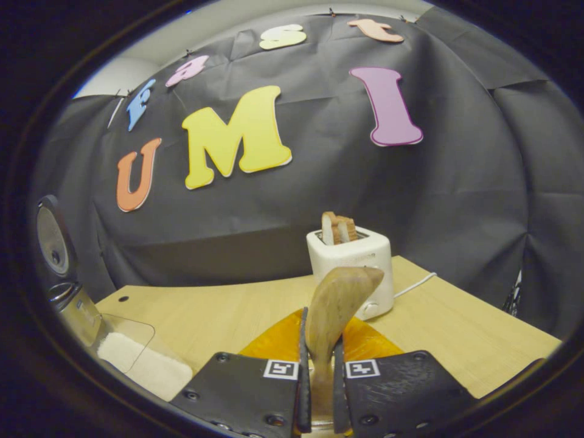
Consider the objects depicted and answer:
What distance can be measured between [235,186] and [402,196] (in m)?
0.461

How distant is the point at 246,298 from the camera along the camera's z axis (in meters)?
0.473

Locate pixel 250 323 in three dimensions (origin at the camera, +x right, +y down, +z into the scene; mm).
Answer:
(-91, 237, 348)

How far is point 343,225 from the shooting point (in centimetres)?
37.0

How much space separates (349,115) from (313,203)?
0.291m

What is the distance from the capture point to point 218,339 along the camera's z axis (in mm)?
298

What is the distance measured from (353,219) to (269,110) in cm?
43.1

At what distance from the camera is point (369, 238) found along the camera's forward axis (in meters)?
0.329

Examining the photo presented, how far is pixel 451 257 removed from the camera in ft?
1.484

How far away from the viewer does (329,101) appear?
465mm

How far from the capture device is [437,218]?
467 mm

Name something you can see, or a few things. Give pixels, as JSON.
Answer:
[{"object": "white toaster", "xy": [351, 262]}, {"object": "cooker", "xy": [59, 267]}]

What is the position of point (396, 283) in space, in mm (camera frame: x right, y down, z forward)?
(241, 166, 396)

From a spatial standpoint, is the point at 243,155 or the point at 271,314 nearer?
the point at 271,314

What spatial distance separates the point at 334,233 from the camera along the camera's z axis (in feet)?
1.216

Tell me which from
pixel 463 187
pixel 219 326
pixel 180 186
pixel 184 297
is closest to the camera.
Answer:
pixel 219 326

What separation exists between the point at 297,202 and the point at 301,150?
0.514 ft

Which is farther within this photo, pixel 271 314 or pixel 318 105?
pixel 318 105
